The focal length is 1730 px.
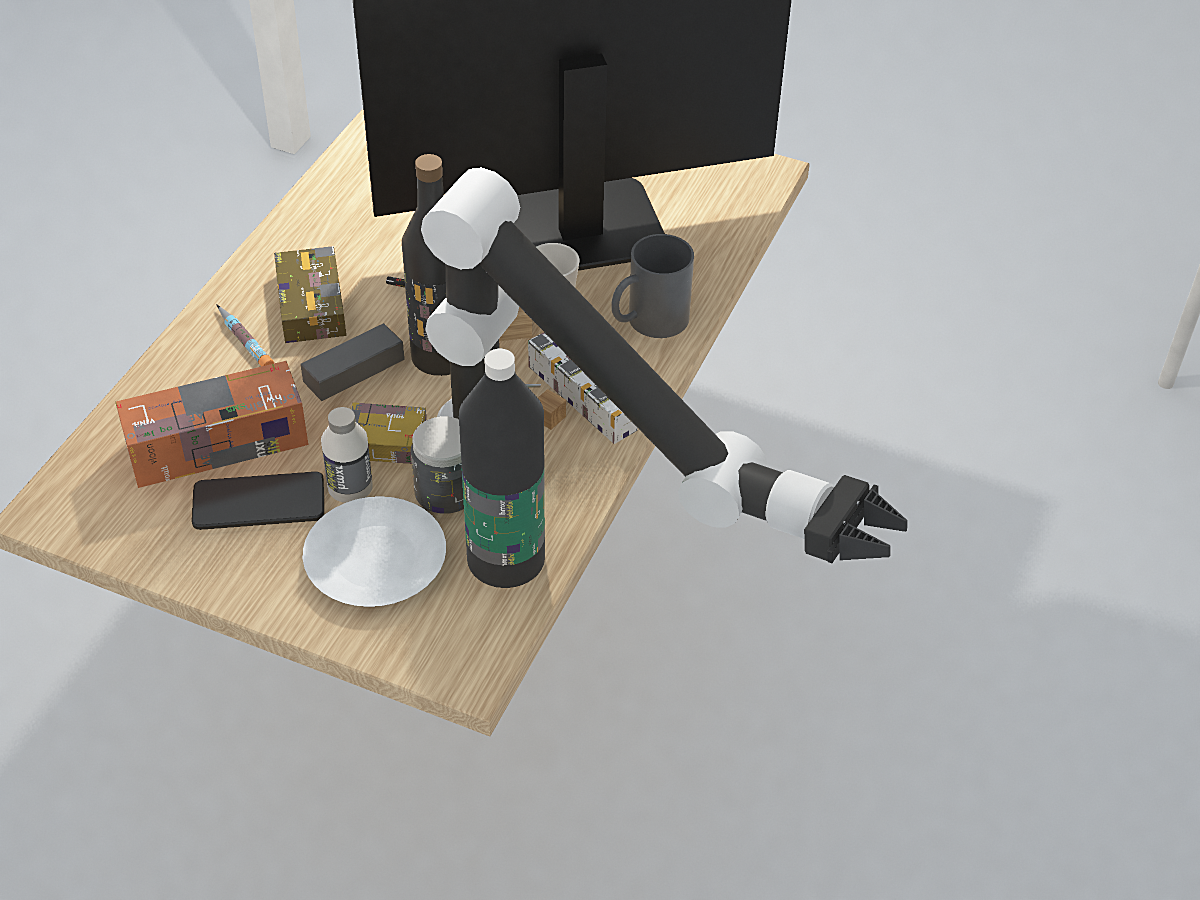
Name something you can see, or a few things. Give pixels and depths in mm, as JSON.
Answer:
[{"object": "box", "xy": [577, 388], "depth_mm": 2087}, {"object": "phone", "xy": [258, 500], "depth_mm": 1997}]

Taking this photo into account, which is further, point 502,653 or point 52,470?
point 52,470

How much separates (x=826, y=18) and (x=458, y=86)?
1.942 meters

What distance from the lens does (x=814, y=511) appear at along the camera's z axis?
1868 millimetres

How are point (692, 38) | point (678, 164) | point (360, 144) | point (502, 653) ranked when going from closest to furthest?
point (502, 653) < point (692, 38) < point (678, 164) < point (360, 144)

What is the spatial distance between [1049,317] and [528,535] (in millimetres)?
1652

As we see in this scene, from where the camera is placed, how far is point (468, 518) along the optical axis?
6.145 ft

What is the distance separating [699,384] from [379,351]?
1042 millimetres

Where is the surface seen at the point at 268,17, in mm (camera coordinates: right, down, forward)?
(-626, -816, 3270)

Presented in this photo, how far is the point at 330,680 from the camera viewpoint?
2.624 metres

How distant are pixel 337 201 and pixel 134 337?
0.897 meters

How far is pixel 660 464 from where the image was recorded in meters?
2.940

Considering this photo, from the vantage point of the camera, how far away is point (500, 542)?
1869mm

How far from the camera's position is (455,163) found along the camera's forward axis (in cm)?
221.3

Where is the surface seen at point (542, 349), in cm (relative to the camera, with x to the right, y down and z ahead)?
(-7.0, -12.3, 212.2)

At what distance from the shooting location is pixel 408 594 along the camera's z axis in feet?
6.231

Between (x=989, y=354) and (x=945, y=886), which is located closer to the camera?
(x=945, y=886)

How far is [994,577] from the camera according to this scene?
2785 millimetres
